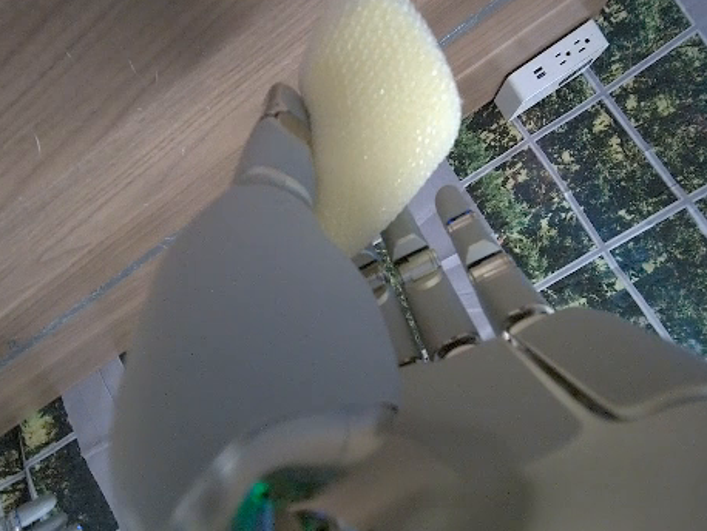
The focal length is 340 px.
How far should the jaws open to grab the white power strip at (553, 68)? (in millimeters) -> In reality, the white power strip at (553, 68) is 56mm wide.
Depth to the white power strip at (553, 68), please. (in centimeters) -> The z-distance from the camera to the white power strip at (553, 68) is 51cm.
